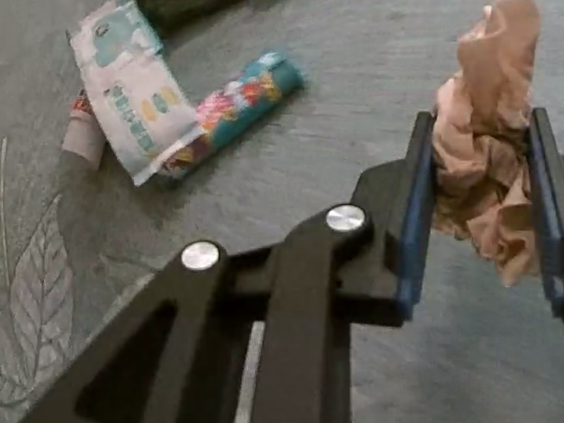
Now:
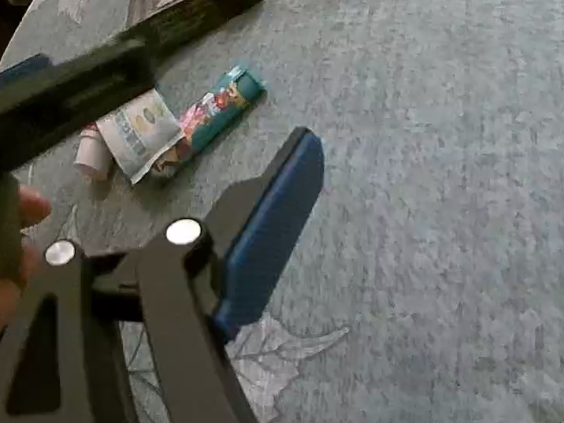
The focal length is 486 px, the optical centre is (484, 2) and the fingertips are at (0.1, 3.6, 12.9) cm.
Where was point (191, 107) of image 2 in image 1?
[211, 95]
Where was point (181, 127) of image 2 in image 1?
[199, 119]
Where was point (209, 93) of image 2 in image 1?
[236, 81]
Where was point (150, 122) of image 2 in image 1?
[161, 111]
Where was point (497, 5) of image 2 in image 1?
out of view
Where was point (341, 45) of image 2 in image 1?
[400, 37]
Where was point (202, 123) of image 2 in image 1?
[226, 117]
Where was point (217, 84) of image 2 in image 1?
[245, 71]
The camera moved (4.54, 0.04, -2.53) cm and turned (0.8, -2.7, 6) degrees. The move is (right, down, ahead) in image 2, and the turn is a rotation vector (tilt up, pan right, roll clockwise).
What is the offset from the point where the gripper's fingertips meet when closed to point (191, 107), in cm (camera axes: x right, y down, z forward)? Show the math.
In image 1: (211, 95)
Lens distortion: too large to triangulate
Estimated depth ≈ 21.7 cm
Right of the camera ≈ -15.3 cm
Down from the camera ≈ 5.5 cm
From the fingertips = (right, down, depth) − fingertips = (-15.3, 5.5, 21.7) − (0.1, 3.6, 12.9) = (-15.4, 1.9, 8.8) cm
Between the fingers? no
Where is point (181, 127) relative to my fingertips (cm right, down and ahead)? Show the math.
In image 1: (199, 119)
Lens distortion: too large to triangulate
Estimated depth ≈ 19.4 cm
Right of the camera ≈ -14.5 cm
Down from the camera ≈ 6.0 cm
From the fingertips = (right, down, depth) − fingertips = (-14.5, 6.0, 19.4) − (0.1, 3.6, 12.9) = (-14.6, 2.4, 6.5) cm
Between the fingers? no
